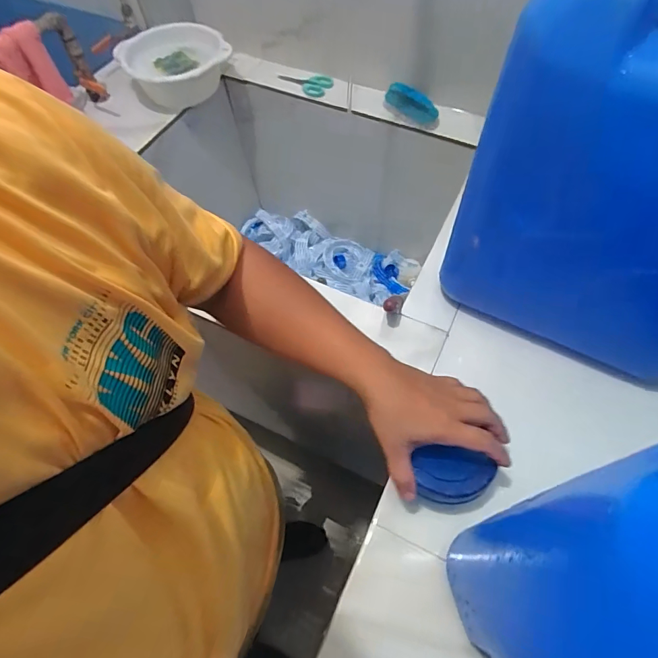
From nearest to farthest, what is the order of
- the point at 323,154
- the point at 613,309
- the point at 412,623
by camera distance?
the point at 412,623 → the point at 613,309 → the point at 323,154

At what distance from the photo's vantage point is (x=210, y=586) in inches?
13.15

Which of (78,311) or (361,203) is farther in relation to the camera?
(361,203)

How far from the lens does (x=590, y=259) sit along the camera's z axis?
44.4cm

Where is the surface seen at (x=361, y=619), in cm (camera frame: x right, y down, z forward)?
(3.3, 30.0, 43.4)

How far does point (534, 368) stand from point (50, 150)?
1.935ft

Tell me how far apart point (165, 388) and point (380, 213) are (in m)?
0.983

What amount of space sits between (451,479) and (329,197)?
0.909 m

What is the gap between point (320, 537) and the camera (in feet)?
4.336

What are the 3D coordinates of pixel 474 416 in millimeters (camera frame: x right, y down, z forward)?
(156, 94, 451)

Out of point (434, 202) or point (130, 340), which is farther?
point (434, 202)

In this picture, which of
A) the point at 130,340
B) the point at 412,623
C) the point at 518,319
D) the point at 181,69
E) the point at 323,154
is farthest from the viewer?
the point at 323,154

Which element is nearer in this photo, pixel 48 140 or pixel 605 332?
pixel 48 140

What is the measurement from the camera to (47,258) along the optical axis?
0.220 metres

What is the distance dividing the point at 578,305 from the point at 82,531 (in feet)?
1.743

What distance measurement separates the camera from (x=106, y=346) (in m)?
0.249

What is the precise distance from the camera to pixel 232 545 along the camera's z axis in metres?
0.369

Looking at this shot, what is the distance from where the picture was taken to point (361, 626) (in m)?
0.433

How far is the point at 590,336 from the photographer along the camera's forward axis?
52.8 centimetres

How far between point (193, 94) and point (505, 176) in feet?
2.151

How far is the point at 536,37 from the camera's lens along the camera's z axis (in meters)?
0.335

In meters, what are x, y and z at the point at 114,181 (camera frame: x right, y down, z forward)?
(-0.133, -0.092, 0.262)

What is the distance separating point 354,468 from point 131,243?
0.812 m
